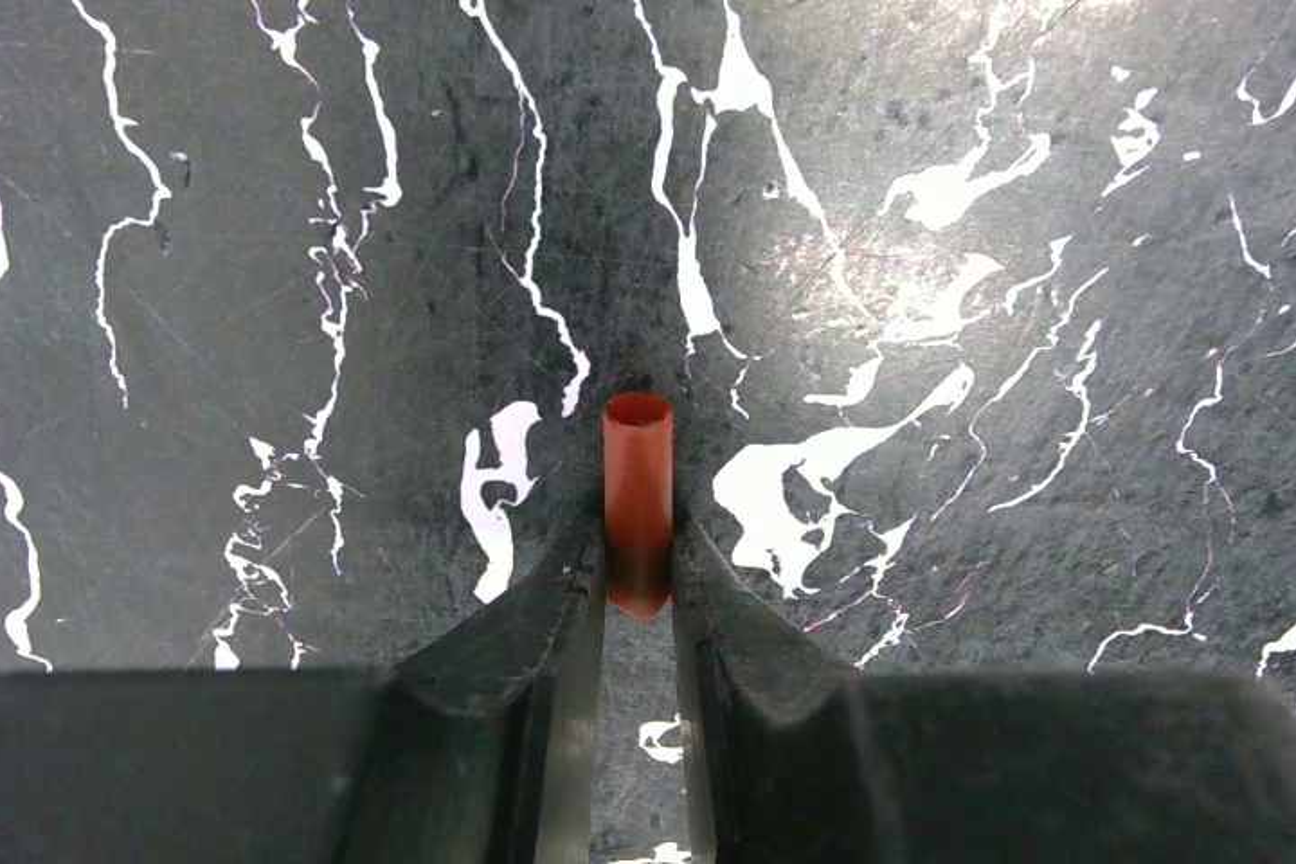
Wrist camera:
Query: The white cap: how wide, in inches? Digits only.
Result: No white cap in this image
